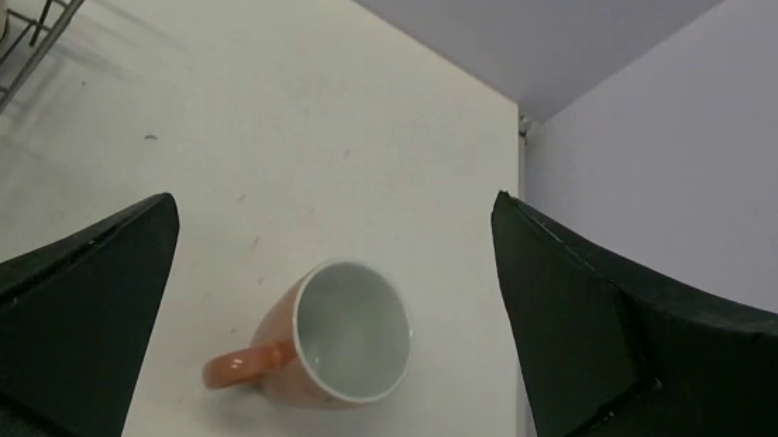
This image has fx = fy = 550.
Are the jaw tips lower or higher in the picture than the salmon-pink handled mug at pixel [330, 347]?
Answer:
Higher.
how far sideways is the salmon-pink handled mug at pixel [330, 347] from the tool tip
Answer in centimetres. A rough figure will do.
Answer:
Left: 1 cm.
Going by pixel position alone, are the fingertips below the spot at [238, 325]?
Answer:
No.
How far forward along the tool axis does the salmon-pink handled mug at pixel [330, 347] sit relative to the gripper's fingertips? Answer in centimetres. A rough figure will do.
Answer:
Roughly 6 cm.
